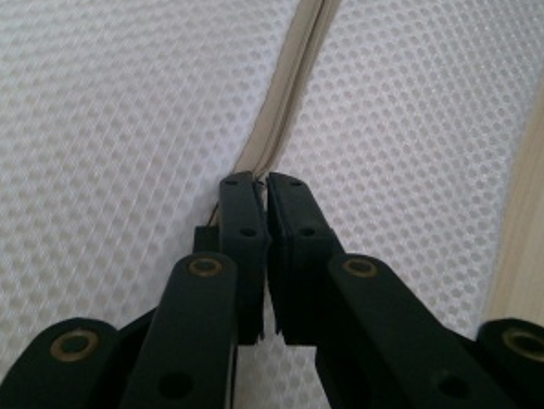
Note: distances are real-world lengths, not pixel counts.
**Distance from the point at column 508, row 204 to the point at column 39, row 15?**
Roughly 16.1 centimetres.

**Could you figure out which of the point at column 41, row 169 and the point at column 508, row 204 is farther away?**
The point at column 508, row 204.

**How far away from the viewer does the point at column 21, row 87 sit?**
Roughly 10.7 centimetres.

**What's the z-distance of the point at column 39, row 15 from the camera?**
Roughly 11.2 centimetres.

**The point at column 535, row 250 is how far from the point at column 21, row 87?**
Roughly 16.8 centimetres.

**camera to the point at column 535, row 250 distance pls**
Roughly 13.8 centimetres.

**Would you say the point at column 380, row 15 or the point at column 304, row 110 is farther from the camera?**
The point at column 380, row 15.

